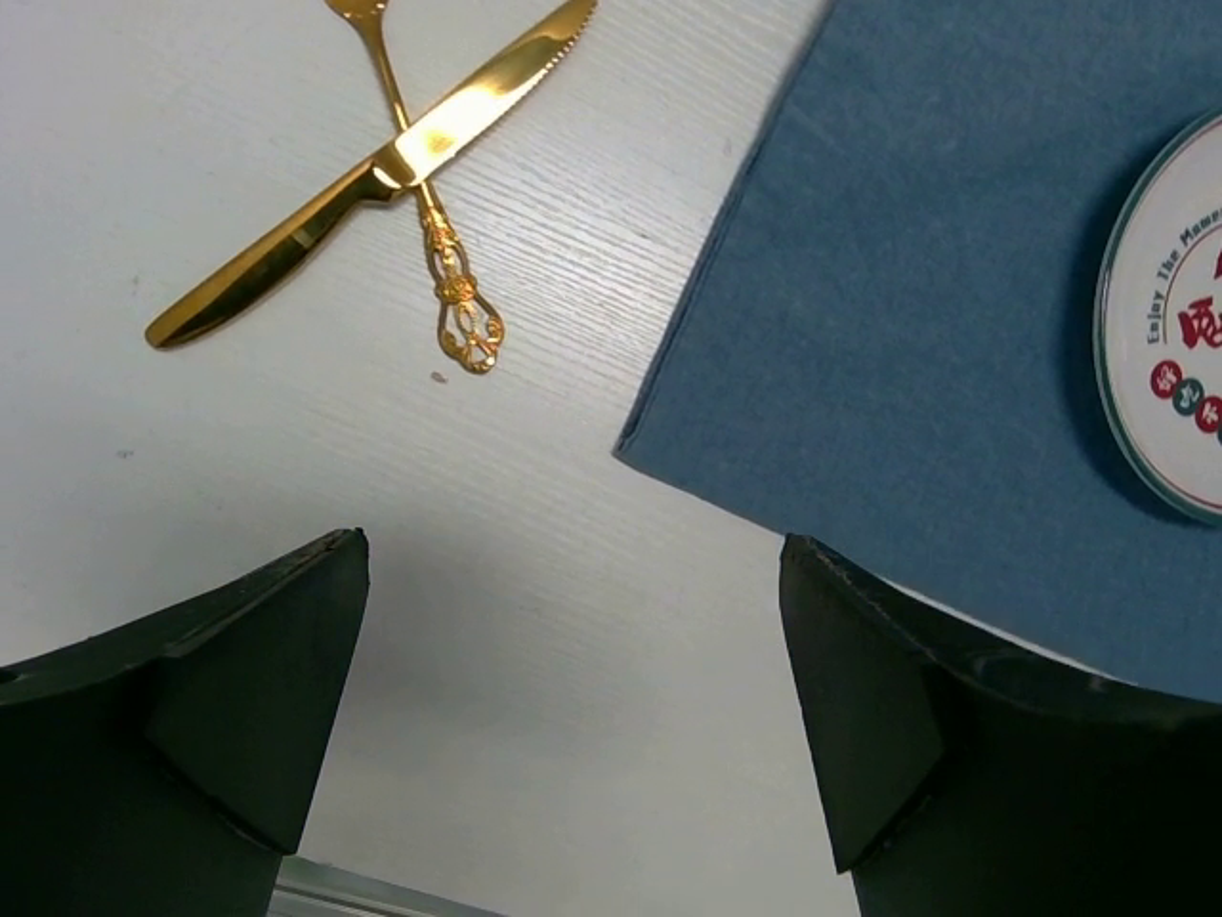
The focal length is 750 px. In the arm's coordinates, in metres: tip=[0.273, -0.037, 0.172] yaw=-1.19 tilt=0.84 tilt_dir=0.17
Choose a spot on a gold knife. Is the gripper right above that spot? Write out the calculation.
Gold knife: pixel (478, 104)
Where the gripper would land: (497, 479)
Offset right in the image ≈ -0.006 m
Offset up in the image ≈ 0.146 m
Image right, in the arm's axes = (cos(yaw), sin(yaw)) = (cos(-1.19), sin(-1.19)) = (0.372, -0.928)
Image up, in the arm's axes = (-sin(yaw), cos(yaw)) = (0.928, 0.372)
Move = offset right × image right + offset up × image up = -0.006 × (0.372, -0.928) + 0.146 × (0.928, 0.372) = (0.133, 0.060) m
Goal = tip + move = (0.273, -0.037) + (0.133, 0.060) = (0.406, 0.023) m
Length of the move = √(0.133² + 0.060²) = 0.146 m
Lined up (within 0.02 m)? 0.146 ≥ 0.02, so no
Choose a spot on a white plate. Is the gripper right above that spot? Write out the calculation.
White plate: pixel (1159, 281)
Where the gripper would land: (497, 479)
Offset right in the image ≈ 0.310 m
Offset up in the image ≈ 0.088 m
Image right, in the arm's axes = (cos(yaw), sin(yaw)) = (cos(-1.19), sin(-1.19)) = (0.372, -0.928)
Image up, in the arm's axes = (-sin(yaw), cos(yaw)) = (0.928, 0.372)
Move = offset right × image right + offset up × image up = 0.310 × (0.372, -0.928) + 0.088 × (0.928, 0.372) = (0.197, -0.255) m
Goal = tip + move = (0.273, -0.037) + (0.197, -0.255) = (0.470, -0.292) m
Length of the move = √(0.197² + (-0.255)²) = 0.322 m
Lined up (within 0.02 m)? 0.322 ≥ 0.02, so no
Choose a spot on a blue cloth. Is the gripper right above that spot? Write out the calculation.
Blue cloth: pixel (871, 381)
Where the gripper would land: (497, 479)
Offset right in the image ≈ 0.164 m
Offset up in the image ≈ 0.041 m
Image right, in the arm's axes = (cos(yaw), sin(yaw)) = (cos(-1.19), sin(-1.19)) = (0.372, -0.928)
Image up, in the arm's axes = (-sin(yaw), cos(yaw)) = (0.928, 0.372)
Move = offset right × image right + offset up × image up = 0.164 × (0.372, -0.928) + 0.041 × (0.928, 0.372) = (0.099, -0.137) m
Goal = tip + move = (0.273, -0.037) + (0.099, -0.137) = (0.372, -0.174) m
Length of the move = √(0.099² + (-0.137)²) = 0.169 m
Lined up (within 0.02 m)? 0.169 ≥ 0.02, so no
